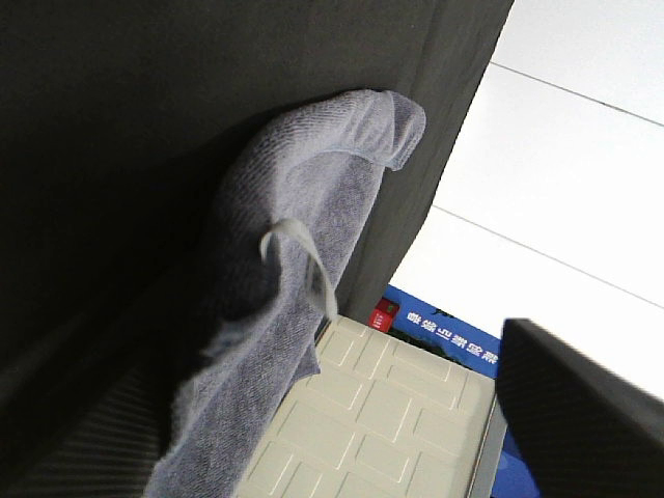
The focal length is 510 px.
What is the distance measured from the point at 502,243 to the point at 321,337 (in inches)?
32.39

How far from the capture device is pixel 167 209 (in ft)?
0.558

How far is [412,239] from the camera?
1.189 metres

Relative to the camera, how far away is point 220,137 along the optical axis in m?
0.181

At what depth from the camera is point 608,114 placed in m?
0.973

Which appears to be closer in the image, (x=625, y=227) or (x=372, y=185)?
(x=372, y=185)

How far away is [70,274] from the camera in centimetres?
14.0

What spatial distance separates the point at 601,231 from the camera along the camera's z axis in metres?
1.128

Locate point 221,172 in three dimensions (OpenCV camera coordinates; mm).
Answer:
(-41, -20, 194)

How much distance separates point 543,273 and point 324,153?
3.707ft

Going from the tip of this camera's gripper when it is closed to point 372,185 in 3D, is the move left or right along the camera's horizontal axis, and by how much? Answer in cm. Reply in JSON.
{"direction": "right", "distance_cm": 3.1}

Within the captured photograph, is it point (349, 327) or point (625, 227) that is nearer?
point (349, 327)

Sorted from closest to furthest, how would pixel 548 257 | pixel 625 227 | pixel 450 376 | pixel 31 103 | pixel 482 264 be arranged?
1. pixel 31 103
2. pixel 450 376
3. pixel 625 227
4. pixel 548 257
5. pixel 482 264

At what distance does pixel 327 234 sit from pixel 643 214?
968mm

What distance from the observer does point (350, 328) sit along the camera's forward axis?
1.912ft

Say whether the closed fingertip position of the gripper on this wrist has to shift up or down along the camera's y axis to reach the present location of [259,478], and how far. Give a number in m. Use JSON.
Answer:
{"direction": "down", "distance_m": 0.193}

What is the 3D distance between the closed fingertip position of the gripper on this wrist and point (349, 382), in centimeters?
43.4

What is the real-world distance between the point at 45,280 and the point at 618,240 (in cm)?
121.4

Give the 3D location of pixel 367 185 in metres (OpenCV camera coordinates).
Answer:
(0.027, -0.029, 0.358)

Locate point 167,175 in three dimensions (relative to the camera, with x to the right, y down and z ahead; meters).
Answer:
(-0.051, -0.016, 0.162)

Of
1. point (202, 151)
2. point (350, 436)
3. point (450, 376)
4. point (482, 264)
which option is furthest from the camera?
point (482, 264)

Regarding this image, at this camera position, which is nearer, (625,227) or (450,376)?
(450,376)

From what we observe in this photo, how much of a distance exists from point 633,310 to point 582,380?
1328mm

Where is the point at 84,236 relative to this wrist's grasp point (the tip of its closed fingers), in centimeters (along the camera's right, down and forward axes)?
(-6.6, -2.9, 1.8)

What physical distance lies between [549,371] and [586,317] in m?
1.355

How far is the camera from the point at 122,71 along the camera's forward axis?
4.87 inches

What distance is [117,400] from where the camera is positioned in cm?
9.2
